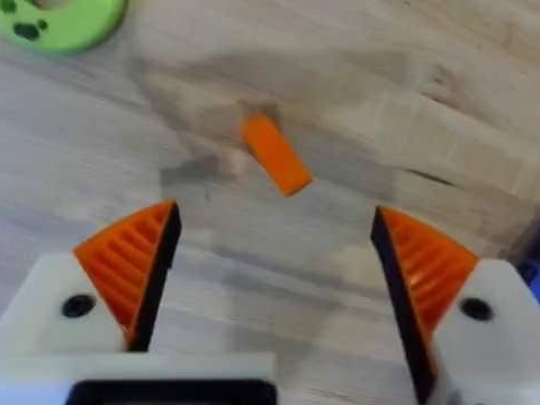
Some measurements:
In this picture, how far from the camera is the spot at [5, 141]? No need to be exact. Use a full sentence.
The distance from the camera to the spot at [5, 141] is 0.29 m.
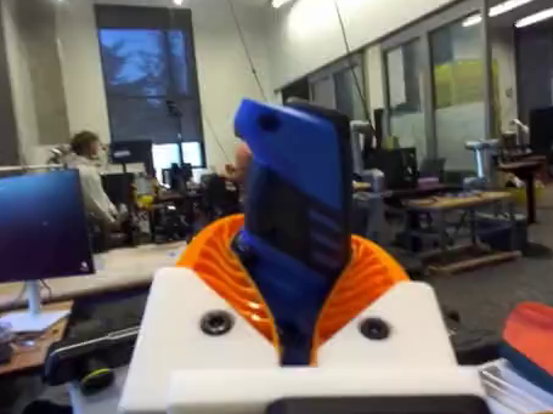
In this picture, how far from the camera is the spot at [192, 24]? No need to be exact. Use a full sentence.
The distance from the camera to the spot at [192, 24] is 6.91 m.
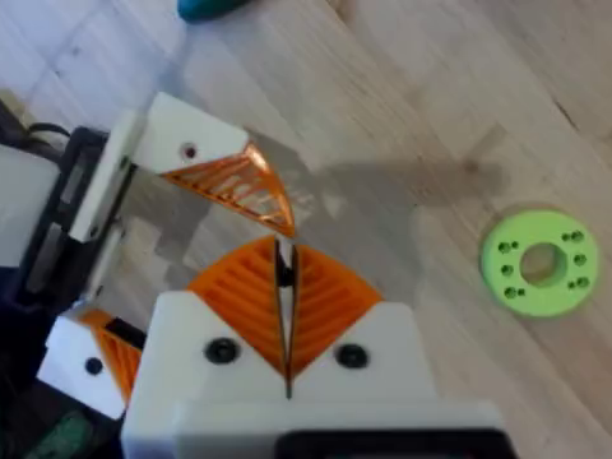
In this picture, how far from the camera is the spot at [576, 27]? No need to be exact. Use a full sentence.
The distance from the camera to the spot at [576, 27] is 0.39 m.
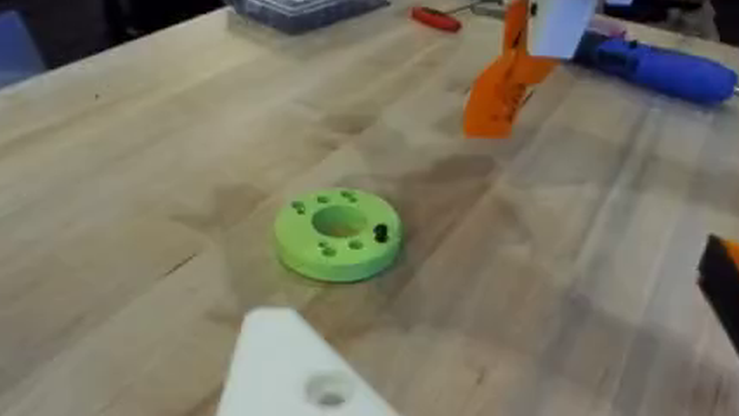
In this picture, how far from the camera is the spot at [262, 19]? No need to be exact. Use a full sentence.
The distance from the camera to the spot at [262, 19] is 0.80 m.
